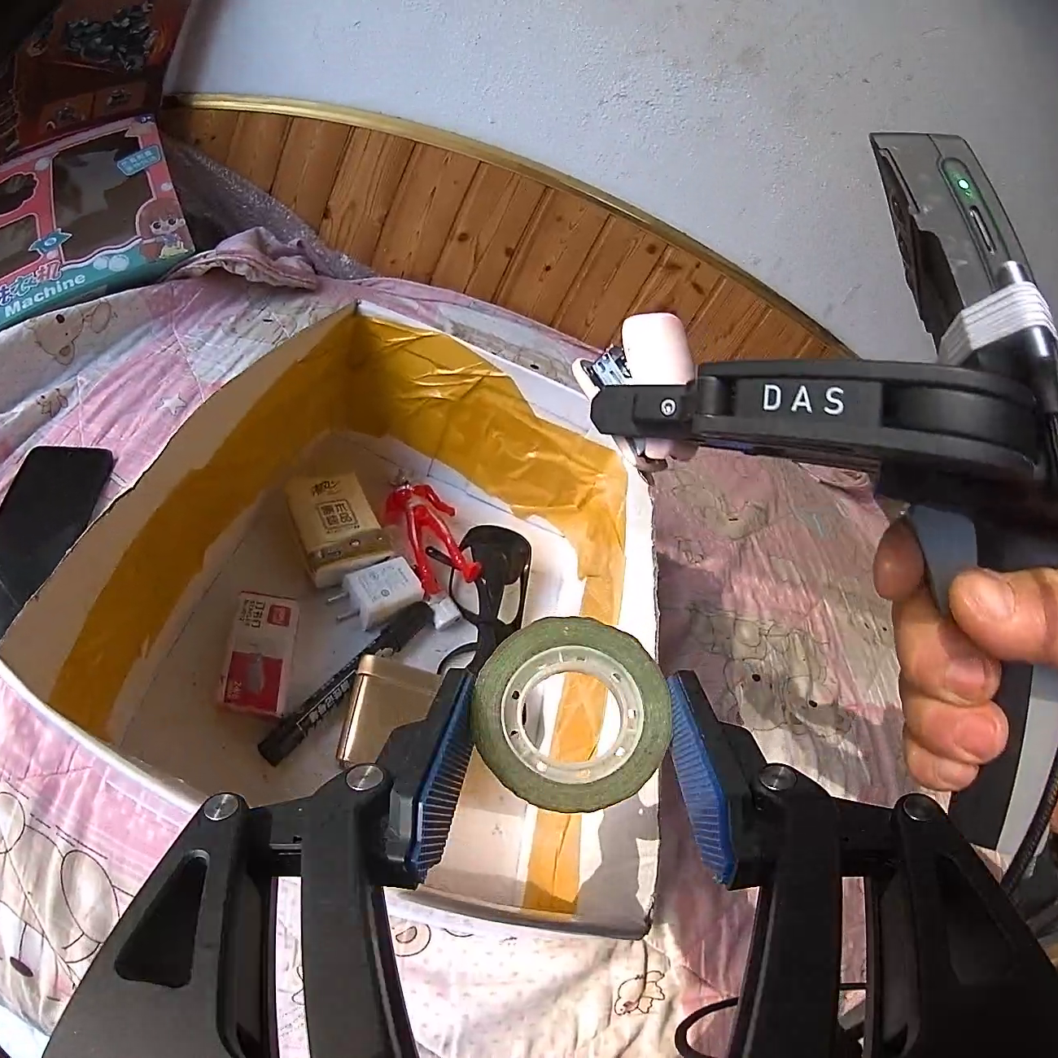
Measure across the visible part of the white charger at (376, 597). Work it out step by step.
True span: about 3.4 cm
Endpoints: (360, 569), (389, 619)
Apparent span = sqrt((389 - 360)^2 + (619 - 569)^2) = 58 px
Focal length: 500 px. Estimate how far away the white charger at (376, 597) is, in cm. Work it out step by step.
Depth = focal length * true span / apparent span = 500 * 3.4 / 58 = 29.3 cm
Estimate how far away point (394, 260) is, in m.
0.57
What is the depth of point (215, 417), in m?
0.19
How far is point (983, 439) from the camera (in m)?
0.07
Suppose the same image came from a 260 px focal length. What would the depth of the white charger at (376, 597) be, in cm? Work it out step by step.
Depth = focal length * true span / apparent span = 260 * 3.4 / 58 = 15.2 cm
